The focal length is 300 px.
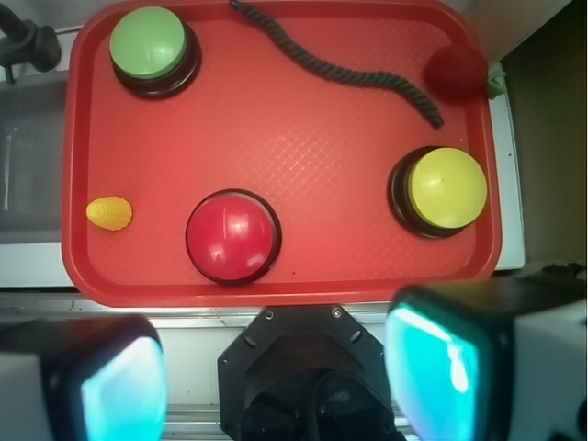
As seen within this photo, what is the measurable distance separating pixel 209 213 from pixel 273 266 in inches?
3.07

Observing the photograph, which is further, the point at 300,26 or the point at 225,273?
the point at 300,26

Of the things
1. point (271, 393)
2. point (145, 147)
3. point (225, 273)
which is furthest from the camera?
point (145, 147)

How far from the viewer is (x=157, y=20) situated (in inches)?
10.13

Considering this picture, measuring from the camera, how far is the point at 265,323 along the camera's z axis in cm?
25.7

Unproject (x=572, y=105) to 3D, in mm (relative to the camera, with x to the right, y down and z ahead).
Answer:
(252, -103, 228)

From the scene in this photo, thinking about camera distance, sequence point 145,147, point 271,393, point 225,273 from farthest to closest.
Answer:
point 145,147
point 225,273
point 271,393

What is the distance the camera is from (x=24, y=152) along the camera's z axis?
283mm

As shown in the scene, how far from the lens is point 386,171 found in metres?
0.288

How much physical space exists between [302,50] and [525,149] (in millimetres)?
246

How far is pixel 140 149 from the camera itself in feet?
0.930

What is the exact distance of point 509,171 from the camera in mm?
298

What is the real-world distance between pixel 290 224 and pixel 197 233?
0.086 m

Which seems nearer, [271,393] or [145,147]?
[271,393]

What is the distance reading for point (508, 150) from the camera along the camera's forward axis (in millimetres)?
299

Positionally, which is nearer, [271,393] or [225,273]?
[271,393]

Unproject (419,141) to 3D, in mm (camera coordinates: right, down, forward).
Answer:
(137, -81, 291)

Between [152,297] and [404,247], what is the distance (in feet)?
0.775

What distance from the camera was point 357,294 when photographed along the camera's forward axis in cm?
27.0

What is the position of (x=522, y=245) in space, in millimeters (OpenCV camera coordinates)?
(249, 21, 294)

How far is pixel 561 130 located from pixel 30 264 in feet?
1.678

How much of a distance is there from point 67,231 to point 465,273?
14.66 inches

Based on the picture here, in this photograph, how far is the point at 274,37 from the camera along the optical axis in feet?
0.944
